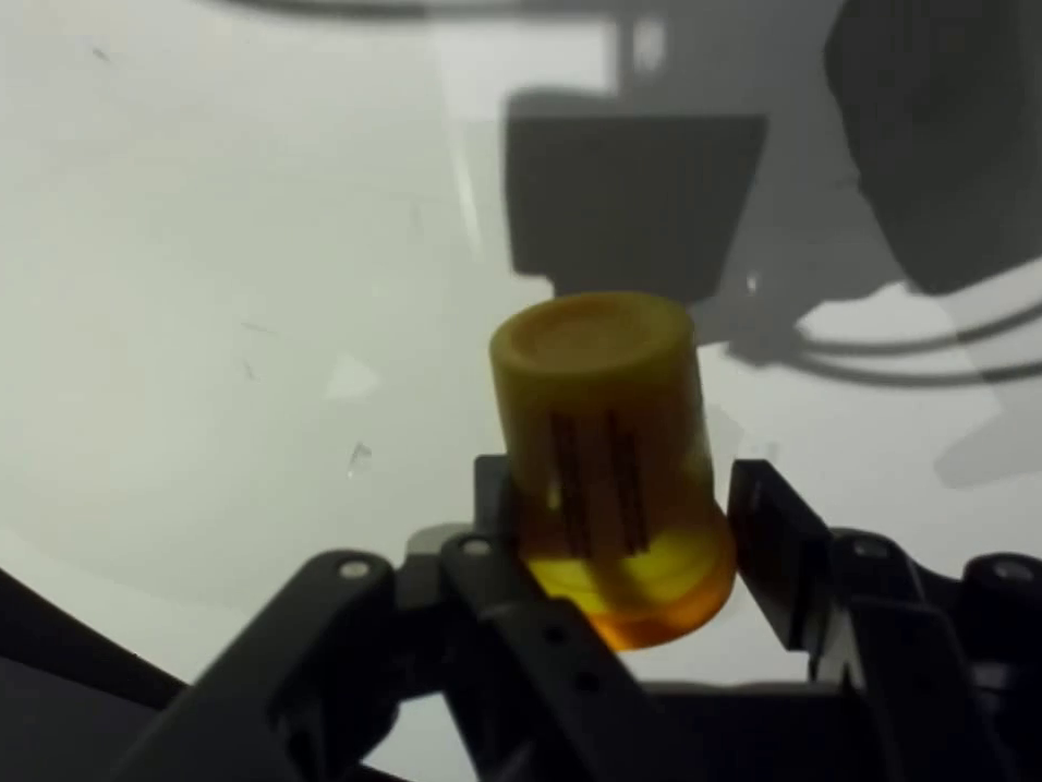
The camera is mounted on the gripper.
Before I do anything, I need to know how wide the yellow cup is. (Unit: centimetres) 3.7
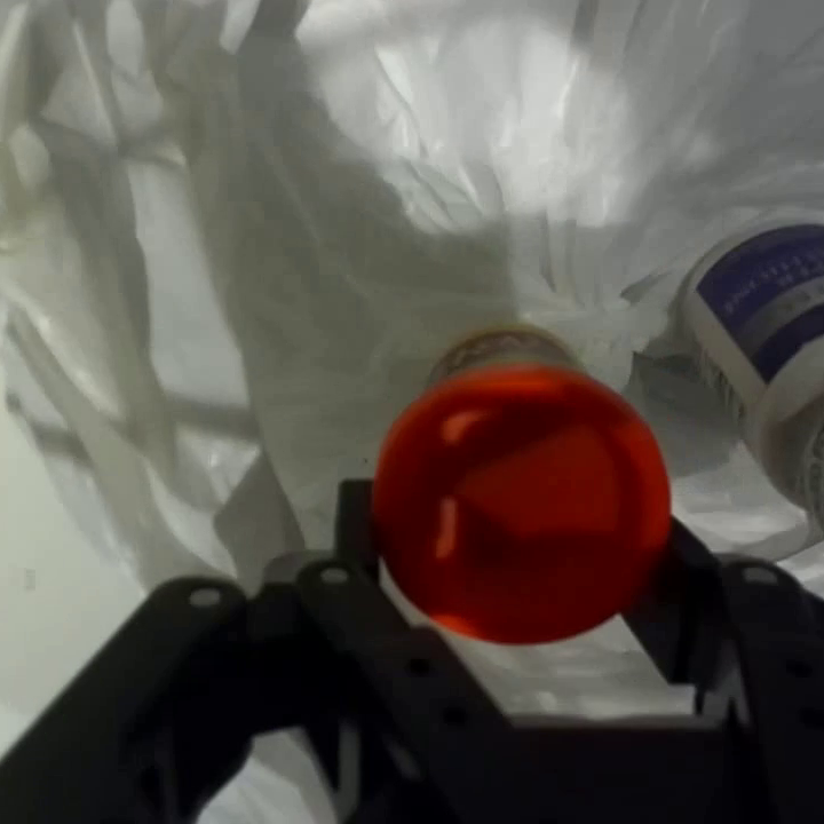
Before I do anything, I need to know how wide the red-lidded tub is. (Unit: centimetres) 5.1
